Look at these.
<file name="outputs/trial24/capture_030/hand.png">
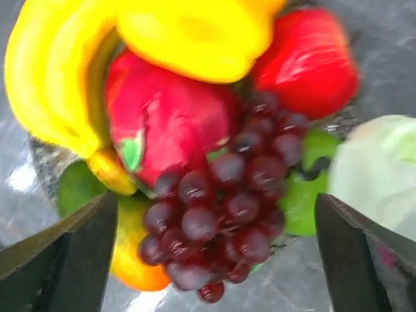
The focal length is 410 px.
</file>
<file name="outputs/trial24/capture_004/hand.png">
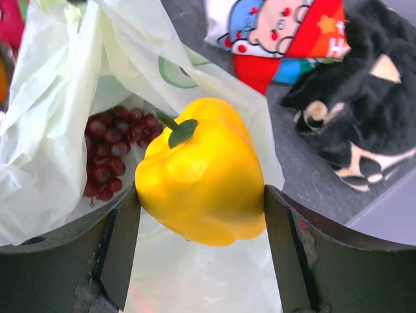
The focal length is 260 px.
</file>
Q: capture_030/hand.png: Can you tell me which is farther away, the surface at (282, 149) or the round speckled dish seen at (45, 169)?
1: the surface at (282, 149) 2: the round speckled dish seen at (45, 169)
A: 2
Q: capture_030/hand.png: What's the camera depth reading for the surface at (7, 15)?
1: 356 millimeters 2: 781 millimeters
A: 1
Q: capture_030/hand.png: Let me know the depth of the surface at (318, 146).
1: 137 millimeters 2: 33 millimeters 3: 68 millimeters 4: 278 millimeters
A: 4
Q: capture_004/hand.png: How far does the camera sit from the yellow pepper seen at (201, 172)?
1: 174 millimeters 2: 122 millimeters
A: 2
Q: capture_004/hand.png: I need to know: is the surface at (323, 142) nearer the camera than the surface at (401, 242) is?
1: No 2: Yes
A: 2
